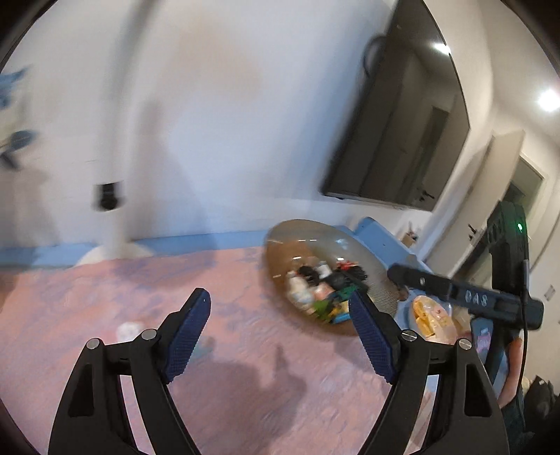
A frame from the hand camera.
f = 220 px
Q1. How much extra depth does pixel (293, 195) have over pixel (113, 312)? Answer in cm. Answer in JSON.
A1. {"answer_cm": 30.9}

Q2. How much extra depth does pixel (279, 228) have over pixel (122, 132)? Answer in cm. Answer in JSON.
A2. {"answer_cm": 16.8}

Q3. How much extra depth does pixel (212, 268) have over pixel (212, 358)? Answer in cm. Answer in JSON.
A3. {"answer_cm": 11.9}

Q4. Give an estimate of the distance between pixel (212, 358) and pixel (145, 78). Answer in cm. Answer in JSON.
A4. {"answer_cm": 39.3}

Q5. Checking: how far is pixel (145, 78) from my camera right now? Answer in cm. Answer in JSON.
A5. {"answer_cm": 20.1}

